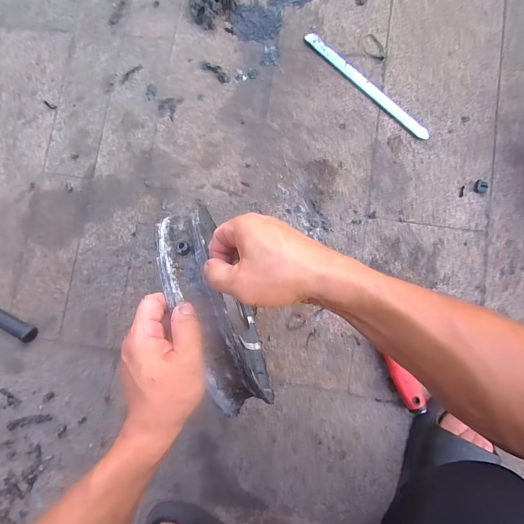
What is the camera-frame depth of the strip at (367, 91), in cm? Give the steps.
Edge pixels: (305, 35), (427, 139)
Real size parallel to the image plane ≈ 28.7 cm
Size in the image = √((427 - 305)² + (139 - 35)²) = 160 px
Focal length ≈ 320 px
Distance = focal length × real size / size in the image = 320 × 28.7 / 160 = 57.4 cm
